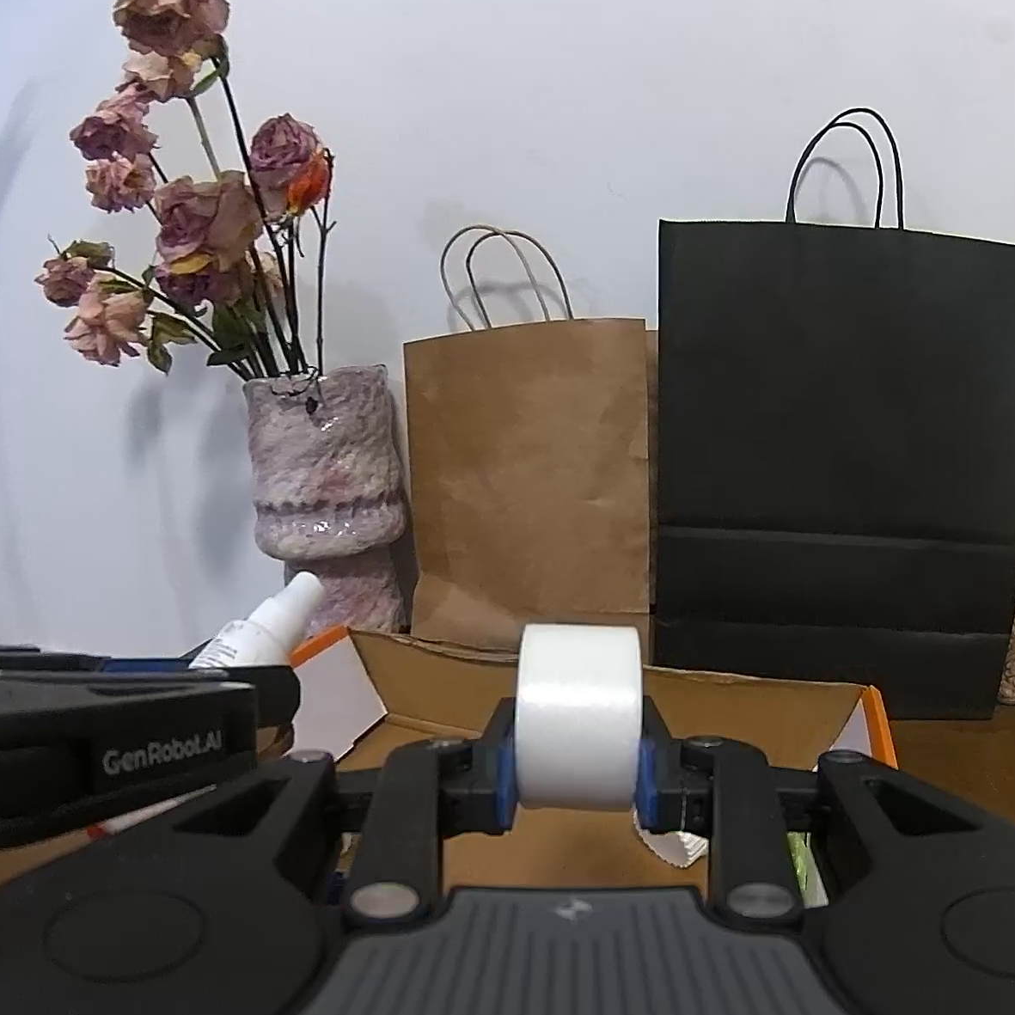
Which way, left or right in the camera view, would the white tape roll seen at (x=576, y=735) need to slide to close the horizontal gap with the bottle seen at (x=265, y=638)?
Left
Which of the white tape roll seen at (x=576, y=735) or the bottle seen at (x=265, y=638) does not have the other one to its right, from the camera's view?
The white tape roll
For which would a laser rangefinder at the camera measure a shorter light flight time: the bottle seen at (x=265, y=638) or the white tape roll seen at (x=576, y=735)?
The white tape roll
